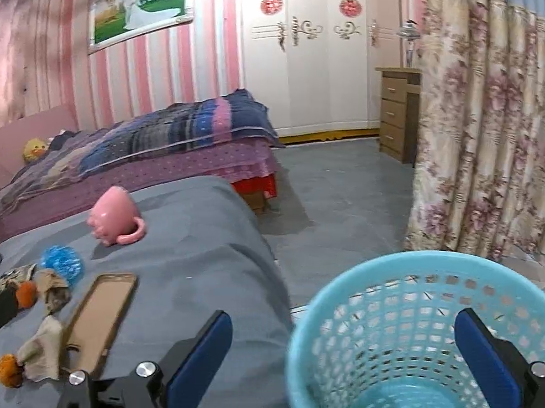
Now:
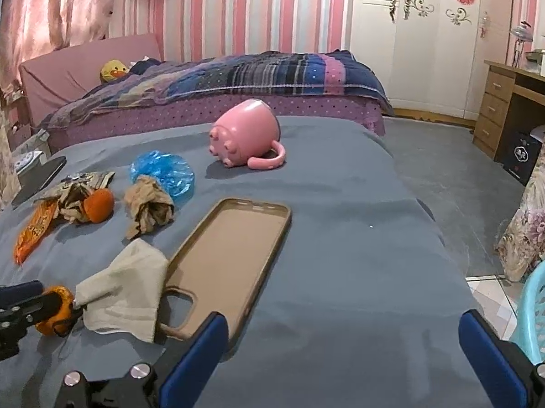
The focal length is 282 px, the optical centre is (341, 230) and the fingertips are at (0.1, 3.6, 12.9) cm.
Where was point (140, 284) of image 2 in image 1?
[48, 345]
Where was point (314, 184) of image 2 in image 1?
[158, 250]
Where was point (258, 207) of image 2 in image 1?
[118, 277]
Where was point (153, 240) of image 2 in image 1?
[59, 314]
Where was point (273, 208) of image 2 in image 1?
[126, 276]
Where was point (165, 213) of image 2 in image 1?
[64, 293]
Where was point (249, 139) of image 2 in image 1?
[114, 222]
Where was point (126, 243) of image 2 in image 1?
[43, 319]
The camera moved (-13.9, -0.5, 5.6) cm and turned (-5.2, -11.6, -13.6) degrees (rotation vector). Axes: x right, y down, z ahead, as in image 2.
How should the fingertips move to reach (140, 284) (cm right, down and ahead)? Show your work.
Same point in image 1: (48, 345)
Lens distortion: too large to triangulate
Depth ~ 14.5 cm
Right of the camera ~ -13.0 cm
Down from the camera ~ 3.5 cm
From the fingertips = (right, down, depth) - fingertips = (-13.0, 3.5, 14.5) - (0.1, 3.6, 12.9) = (-13.1, -0.1, 1.6) cm
Between the fingers? no
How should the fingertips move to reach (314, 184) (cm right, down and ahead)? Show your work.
Same point in image 1: (158, 250)
Lens distortion: too large to triangulate
Depth ~ 29.1 cm
Right of the camera = (x - centre x) * depth / focal length = (314 - 341) * 29.1 / 282 = -2.8 cm
Down from the camera = (y - centre y) * depth / focal length = (184 - 230) * 29.1 / 282 = -4.7 cm
From the fingertips = (right, down, depth) - fingertips = (-2.8, -4.7, 29.1) - (0.1, 3.6, 12.9) = (-2.9, -8.3, 16.2) cm
Between the fingers? no
